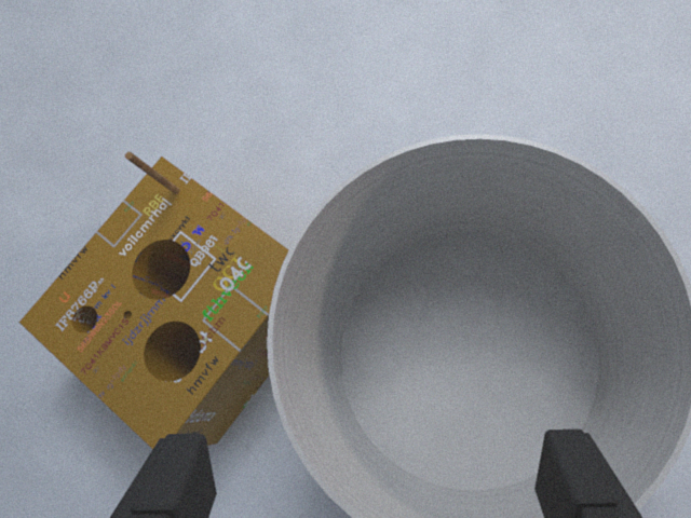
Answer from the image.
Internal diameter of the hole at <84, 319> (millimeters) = 16
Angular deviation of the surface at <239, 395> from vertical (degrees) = 0
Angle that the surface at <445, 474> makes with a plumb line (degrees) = 90
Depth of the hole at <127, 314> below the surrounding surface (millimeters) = 4
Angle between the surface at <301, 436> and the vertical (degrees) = 0
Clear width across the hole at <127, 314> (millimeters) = 5
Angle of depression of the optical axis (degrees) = 71
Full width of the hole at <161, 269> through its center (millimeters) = 35
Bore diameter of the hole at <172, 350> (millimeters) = 33
